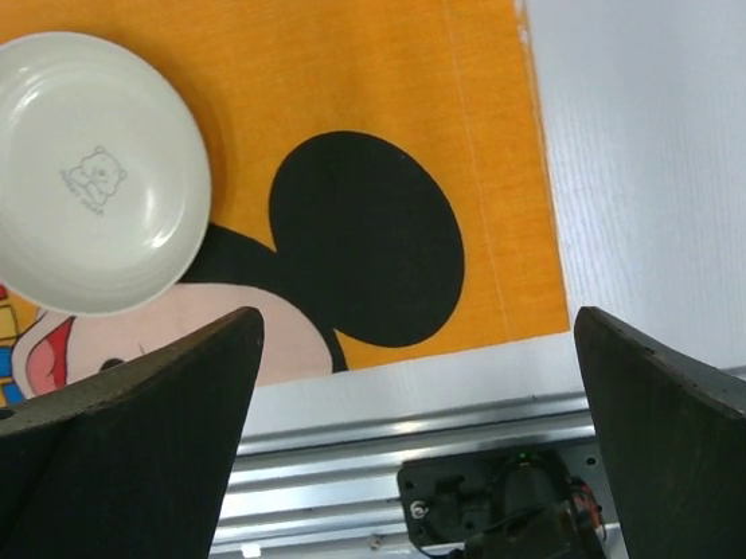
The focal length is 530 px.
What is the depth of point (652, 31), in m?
0.35
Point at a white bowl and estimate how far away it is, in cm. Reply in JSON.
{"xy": [105, 183], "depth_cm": 38.8}
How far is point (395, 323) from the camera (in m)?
0.40
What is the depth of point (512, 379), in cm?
40.1
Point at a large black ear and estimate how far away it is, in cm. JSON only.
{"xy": [366, 233], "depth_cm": 38.4}
